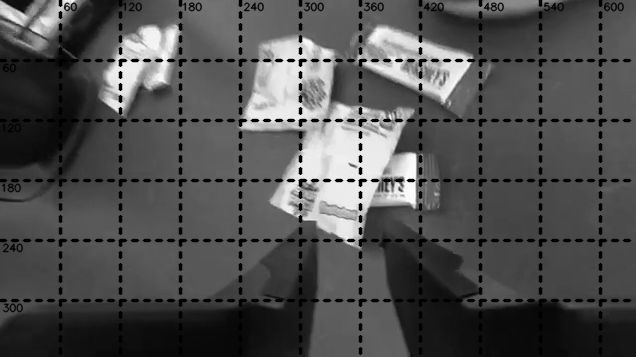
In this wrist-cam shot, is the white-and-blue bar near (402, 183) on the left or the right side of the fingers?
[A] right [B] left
A
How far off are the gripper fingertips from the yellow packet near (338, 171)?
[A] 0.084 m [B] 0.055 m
A
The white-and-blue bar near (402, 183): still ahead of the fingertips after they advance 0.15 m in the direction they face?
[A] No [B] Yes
A
